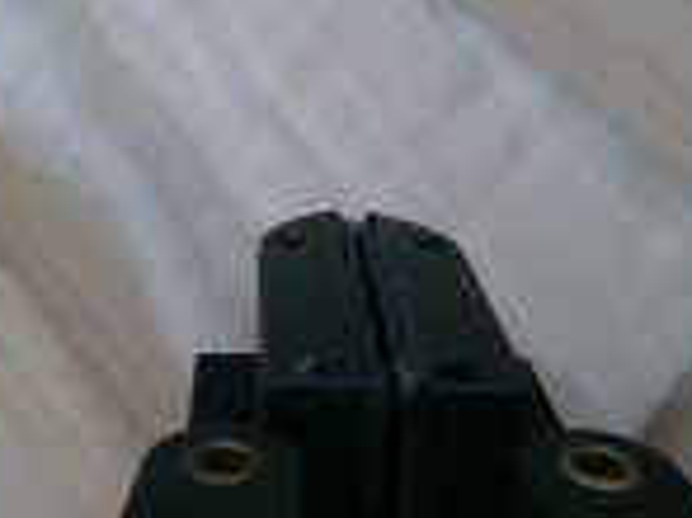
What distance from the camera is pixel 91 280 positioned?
14.4 cm

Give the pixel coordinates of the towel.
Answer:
[242,11]

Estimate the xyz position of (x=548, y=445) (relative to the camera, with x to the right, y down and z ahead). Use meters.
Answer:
(0.014, 0.013, 0.073)

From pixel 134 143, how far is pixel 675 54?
89mm

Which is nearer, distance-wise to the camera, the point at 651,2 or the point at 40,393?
the point at 40,393

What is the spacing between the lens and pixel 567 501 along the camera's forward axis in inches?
2.67

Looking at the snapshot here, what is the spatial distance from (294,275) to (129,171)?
55 mm

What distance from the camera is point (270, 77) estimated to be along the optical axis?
0.457ft

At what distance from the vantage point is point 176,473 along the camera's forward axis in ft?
0.223

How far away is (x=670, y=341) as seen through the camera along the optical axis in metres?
0.114

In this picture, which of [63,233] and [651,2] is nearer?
[63,233]

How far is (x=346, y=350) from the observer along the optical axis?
8.0 centimetres

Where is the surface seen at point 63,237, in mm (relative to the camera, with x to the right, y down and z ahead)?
(-42, -3, 149)

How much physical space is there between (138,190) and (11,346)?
30 mm

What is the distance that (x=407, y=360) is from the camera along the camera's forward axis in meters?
0.080

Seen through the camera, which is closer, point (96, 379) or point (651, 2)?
point (96, 379)

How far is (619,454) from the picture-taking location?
0.238 feet

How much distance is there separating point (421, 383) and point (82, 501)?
0.072m
